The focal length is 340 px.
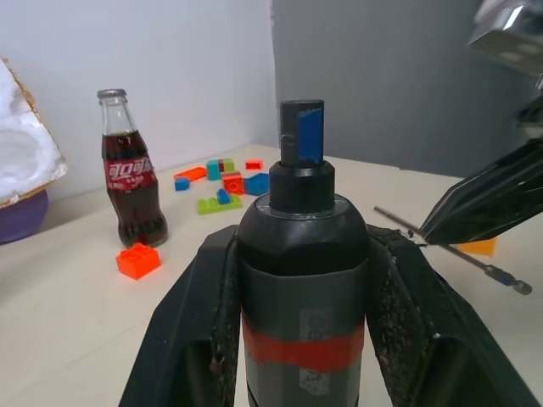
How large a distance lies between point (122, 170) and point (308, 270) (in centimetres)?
34.4

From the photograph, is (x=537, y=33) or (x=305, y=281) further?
(x=537, y=33)

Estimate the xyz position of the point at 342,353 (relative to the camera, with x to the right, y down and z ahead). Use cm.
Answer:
(1.8, 3.7, 8.3)

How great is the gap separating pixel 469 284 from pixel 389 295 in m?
0.263

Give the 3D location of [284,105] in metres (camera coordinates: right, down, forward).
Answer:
(0.003, -0.023, 0.077)

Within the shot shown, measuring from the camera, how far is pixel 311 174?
78 mm

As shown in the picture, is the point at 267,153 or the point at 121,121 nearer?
the point at 121,121

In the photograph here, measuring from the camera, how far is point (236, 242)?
8.6cm

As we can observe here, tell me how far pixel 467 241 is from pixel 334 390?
11.1cm

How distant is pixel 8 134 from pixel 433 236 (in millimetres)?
499

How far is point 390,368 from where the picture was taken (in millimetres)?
72

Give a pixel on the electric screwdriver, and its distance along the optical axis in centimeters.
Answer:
(303, 281), 7.5 centimeters

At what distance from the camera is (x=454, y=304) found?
63 millimetres

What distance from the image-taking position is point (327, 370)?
3.26 inches

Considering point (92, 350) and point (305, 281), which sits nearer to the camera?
point (305, 281)

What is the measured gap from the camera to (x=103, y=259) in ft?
1.292

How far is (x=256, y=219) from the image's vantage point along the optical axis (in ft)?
0.267

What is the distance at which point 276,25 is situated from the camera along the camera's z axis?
2.751ft
